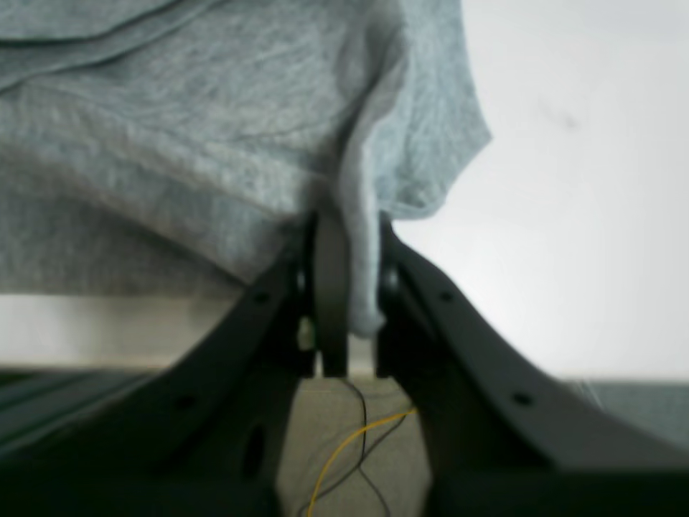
### which one closer to camera, pixel (441, 381) or pixel (203, 279)?
pixel (441, 381)

### Is distance camera to pixel (387, 270) smaller than 4.4 centimeters? Answer yes or no.
no

### distance camera pixel (237, 332)
I need it in cm. Leave out the unit.
7.4

### depth of pixel (21, 182)
I need it in cm. Leave out the unit.
12.2

### What's the camera depth reading for pixel (591, 231)? I need it in cm. Leave out the unit.
13.9

